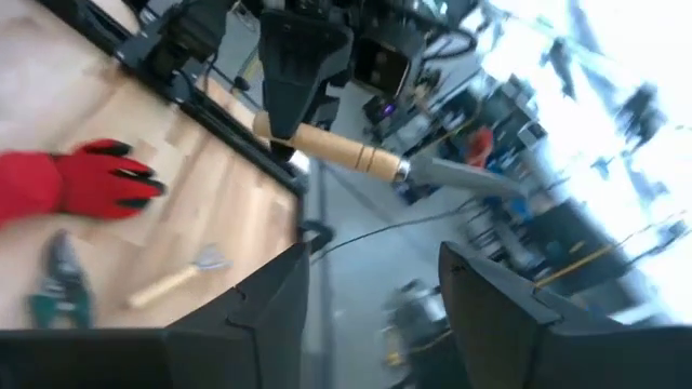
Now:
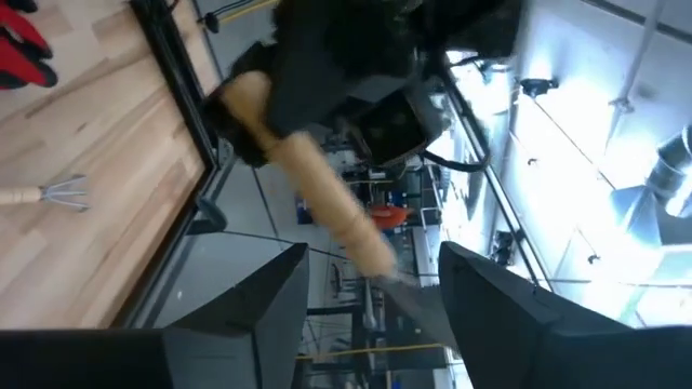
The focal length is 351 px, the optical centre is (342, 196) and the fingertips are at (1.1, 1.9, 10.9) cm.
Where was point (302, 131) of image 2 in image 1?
[301, 123]
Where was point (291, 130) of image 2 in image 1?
[295, 127]
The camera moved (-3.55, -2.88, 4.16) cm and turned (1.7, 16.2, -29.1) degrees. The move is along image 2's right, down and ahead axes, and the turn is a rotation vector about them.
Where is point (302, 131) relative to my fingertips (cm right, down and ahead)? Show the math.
Match in image 1: (301, 123)
Lens distortion: small
Without the rotation = (301, 123) rotated by (-1.7, -16.2, 29.1) degrees = (241, 93)
Shift in x = 241 - 302 = -61 px
Pixels from centre = 241 - 342 = -101 px
Depth = (focal length · move right - pixels from centre · move ahead) / shift = (351 · (-3.55) - (-101) · 4.16) / (-61) = (-1246.05 - (-420.16)) / (-61) = -825.89 / (-61) = 13.5 cm
Right of the camera = (x - centre x) · depth / focal length = (302 - 342) · 13.5 / 351 = -1.5 cm
Down from the camera = (y - centre y) · depth / focal length = (131 - 196) · 13.5 / 351 = -2.5 cm
Offset = (right, down, depth) - fingertips = (-1.5, -2.5, 13.5) - (1.1, 1.9, 10.9) = (-2.6, -4.4, 2.6) cm
Would closing now pinch that exact spot? no
